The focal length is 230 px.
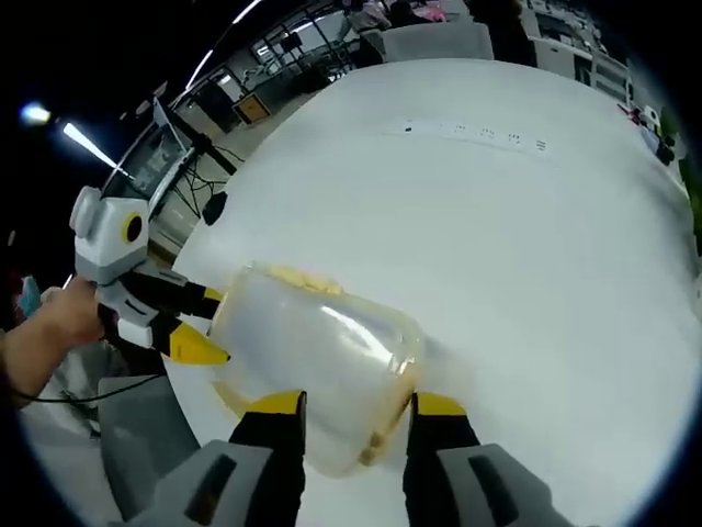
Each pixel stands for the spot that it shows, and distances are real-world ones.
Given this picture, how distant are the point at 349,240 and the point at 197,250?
0.40 m

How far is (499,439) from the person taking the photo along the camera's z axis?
118 millimetres

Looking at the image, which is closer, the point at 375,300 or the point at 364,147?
the point at 375,300

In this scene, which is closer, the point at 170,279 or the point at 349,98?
the point at 170,279

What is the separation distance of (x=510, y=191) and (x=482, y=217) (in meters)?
0.06

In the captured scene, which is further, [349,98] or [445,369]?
[349,98]

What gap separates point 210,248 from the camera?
0.41m

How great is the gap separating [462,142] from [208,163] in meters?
4.05

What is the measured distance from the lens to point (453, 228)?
0.21 m

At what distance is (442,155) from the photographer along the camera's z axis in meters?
0.26

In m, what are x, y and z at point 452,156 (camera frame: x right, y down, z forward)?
(0.129, -0.161, 0.249)

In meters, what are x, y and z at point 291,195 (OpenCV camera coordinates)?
(-0.101, -0.138, 0.351)

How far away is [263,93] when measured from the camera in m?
2.77

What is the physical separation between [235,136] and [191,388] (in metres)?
4.73

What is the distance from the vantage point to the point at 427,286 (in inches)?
7.79

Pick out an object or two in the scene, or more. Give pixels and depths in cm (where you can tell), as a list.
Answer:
- yellow latch (384, 434)
- container (313, 351)
- table (527, 242): 17.0 cm

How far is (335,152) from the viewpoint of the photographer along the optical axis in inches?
14.18

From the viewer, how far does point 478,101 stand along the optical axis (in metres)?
0.28
